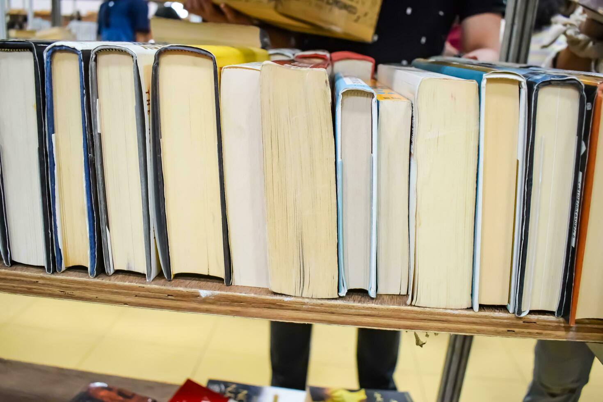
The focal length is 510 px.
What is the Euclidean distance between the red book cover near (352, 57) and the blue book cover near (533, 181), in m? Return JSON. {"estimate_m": 0.365}
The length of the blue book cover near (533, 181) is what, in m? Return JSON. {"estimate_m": 0.232}
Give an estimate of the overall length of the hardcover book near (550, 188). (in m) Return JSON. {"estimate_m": 0.221}
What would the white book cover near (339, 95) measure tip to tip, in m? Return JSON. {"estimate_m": 0.214}
